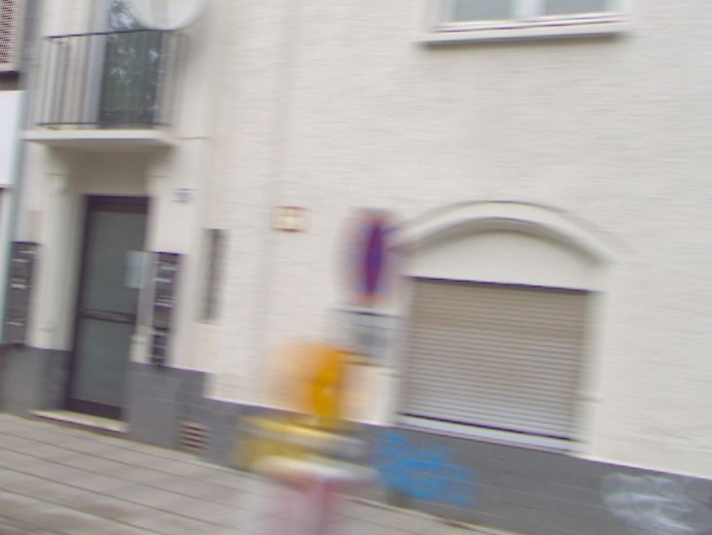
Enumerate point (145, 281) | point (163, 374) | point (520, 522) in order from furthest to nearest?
point (145, 281), point (163, 374), point (520, 522)

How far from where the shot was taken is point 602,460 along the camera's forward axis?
7002mm

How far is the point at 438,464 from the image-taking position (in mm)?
7472

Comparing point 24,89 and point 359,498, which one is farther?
point 24,89

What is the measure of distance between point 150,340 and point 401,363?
99.5 inches

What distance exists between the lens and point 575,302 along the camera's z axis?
24.3 feet

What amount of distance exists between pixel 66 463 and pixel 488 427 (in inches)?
128

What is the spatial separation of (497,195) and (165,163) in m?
3.26

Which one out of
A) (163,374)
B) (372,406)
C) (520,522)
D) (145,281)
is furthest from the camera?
(145,281)

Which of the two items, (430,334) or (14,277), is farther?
(14,277)

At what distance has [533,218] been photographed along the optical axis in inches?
293

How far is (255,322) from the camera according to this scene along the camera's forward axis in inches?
327

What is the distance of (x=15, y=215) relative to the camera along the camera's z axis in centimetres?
975

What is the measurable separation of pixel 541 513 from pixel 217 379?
9.65 ft

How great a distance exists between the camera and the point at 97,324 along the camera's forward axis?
990 centimetres

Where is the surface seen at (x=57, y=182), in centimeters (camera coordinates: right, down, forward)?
(-304, -84, 972)

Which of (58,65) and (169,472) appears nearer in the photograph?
(169,472)

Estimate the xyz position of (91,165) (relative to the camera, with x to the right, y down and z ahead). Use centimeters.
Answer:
(-274, -101, 993)

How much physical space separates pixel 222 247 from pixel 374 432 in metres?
2.35

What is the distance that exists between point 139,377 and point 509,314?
11.5 ft

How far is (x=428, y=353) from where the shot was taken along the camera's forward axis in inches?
309

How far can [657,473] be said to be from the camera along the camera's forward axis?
6.84 meters

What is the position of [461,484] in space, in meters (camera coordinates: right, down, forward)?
(0.79, 1.58, 7.38)
